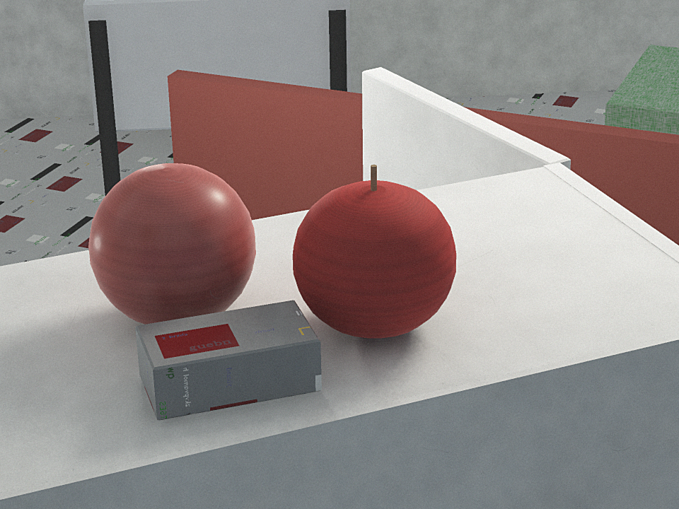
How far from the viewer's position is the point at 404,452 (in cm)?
54.5

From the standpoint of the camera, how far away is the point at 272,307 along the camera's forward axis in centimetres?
55.7

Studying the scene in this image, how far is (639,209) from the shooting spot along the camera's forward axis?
4.040 feet

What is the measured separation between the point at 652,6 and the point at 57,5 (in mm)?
1715

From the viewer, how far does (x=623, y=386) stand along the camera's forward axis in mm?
574

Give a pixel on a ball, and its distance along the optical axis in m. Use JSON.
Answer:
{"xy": [172, 244], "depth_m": 0.549}

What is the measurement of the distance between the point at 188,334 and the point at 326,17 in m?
1.824

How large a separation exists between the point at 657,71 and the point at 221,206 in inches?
93.90

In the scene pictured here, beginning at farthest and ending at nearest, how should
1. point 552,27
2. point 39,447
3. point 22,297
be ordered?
point 552,27 > point 22,297 > point 39,447

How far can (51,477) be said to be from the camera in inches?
19.59

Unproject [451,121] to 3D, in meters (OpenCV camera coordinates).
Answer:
(0.062, -0.074, 0.804)

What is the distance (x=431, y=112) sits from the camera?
81.9 centimetres

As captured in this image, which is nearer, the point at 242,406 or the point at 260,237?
the point at 242,406

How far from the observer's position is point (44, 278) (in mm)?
632

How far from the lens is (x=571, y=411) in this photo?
22.41 inches

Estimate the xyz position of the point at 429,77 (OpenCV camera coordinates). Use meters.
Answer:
(0.266, -0.522, 4.270)

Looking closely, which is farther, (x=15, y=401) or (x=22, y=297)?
(x=22, y=297)

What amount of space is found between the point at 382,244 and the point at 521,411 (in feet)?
0.279
